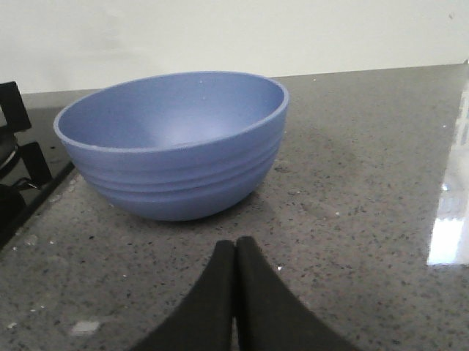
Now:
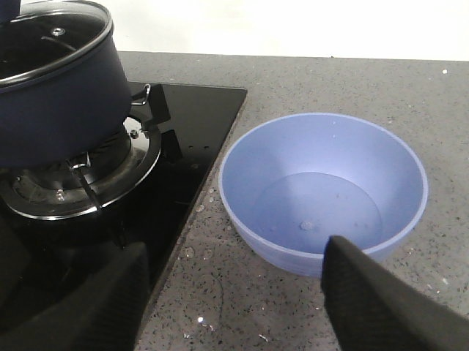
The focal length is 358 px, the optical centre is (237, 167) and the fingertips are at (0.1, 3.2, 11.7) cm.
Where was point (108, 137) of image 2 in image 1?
out of view
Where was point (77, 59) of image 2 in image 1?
out of view
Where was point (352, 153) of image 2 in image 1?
[223, 106]
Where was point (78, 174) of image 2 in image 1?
out of view
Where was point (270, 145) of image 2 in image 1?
[131, 109]
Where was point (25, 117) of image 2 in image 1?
out of view
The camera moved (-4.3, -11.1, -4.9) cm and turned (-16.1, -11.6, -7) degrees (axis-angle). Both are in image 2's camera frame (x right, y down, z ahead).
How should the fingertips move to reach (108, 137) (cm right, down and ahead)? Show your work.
Same point in image 1: out of view, so can't triangulate
Estimated depth ~ 33.4 cm
Right of the camera ~ -11.9 cm
Down from the camera ~ -2.9 cm
Offset = (right, down, depth) - fingertips = (-11.9, -2.9, 33.4) - (0.1, 3.2, 11.7) = (-12.0, -6.1, 21.7) cm
Between the fingers? no
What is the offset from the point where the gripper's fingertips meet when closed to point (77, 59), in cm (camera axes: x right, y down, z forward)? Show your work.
Same point in image 1: out of view, so can't triangulate
Estimated depth ~ 27.5 cm
Right of the camera = (x - centre x) * depth / focal length = (77 - 237) * 27.5 / 358 = -12.3 cm
Down from the camera = (y - centre y) * depth / focal length = (59 - 167) * 27.5 / 358 = -8.3 cm
Offset = (right, down, depth) - fingertips = (-12.3, -8.3, 27.5) - (0.1, 3.2, 11.7) = (-12.4, -11.5, 15.8) cm
Between the fingers? no
